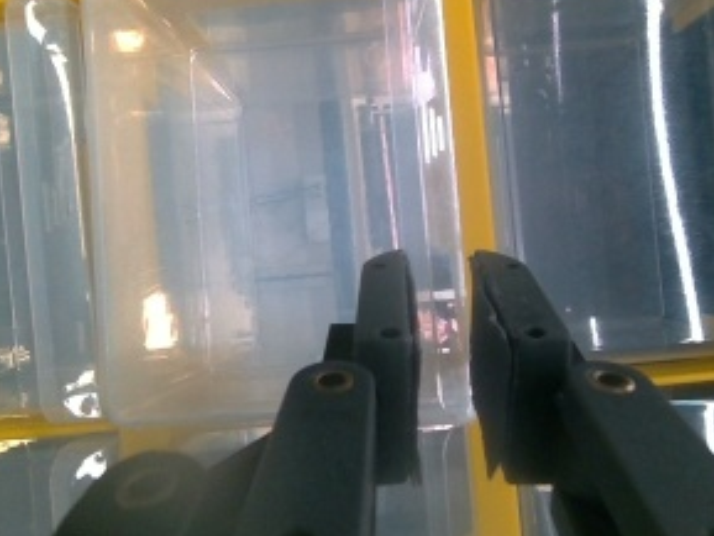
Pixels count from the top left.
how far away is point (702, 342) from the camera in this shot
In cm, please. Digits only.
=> 14.7
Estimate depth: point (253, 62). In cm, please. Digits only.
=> 16.4
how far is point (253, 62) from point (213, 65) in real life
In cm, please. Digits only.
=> 1.2
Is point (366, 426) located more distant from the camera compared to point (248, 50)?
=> no
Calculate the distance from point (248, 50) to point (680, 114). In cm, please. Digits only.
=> 13.0
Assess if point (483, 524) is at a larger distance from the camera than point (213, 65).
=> no
